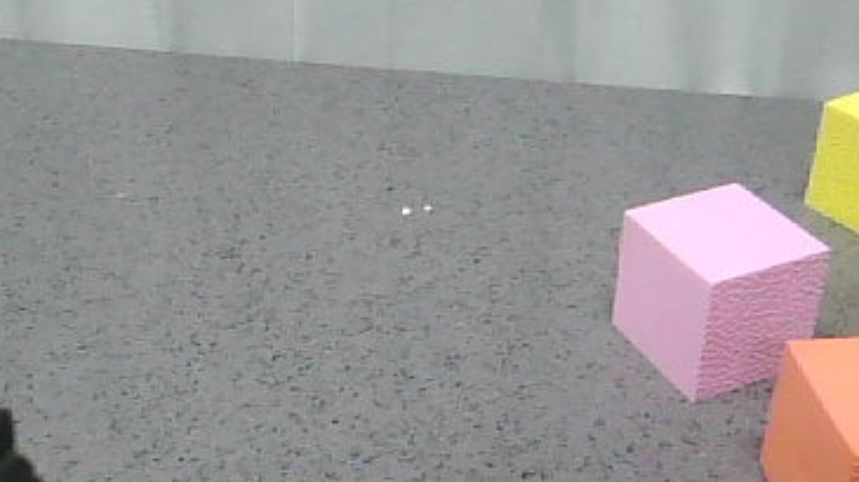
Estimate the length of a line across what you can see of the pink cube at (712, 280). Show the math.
True size ≈ 8.0 cm
Endpoints: (645, 351), (776, 213)
Size in pixels = √((776 - 645)² + (351 - 213)²) = 190 px
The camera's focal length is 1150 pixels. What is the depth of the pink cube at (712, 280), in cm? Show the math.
Distance = focal length × true size / size in pixels = 1150 × 8.0 / 190 = 48.4 cm
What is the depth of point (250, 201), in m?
0.60
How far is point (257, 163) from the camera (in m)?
0.64
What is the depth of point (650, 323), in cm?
48.8
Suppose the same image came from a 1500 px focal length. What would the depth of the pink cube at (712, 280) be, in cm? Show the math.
Distance = focal length × true size / size in pixels = 1500 × 8.0 / 190 = 63.2 cm
